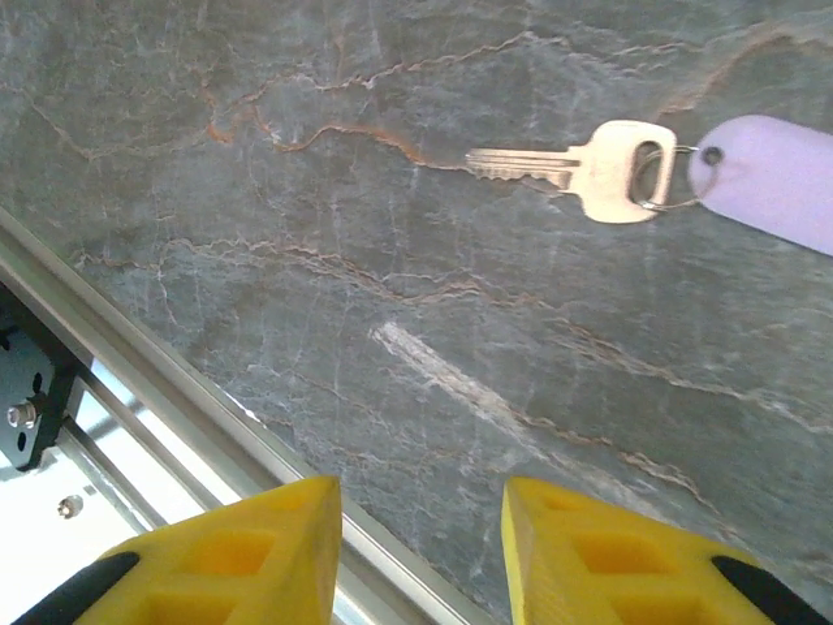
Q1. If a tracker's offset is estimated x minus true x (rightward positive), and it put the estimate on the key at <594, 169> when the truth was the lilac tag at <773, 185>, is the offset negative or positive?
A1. negative

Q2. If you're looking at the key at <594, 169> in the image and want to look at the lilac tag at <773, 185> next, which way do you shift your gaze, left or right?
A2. right

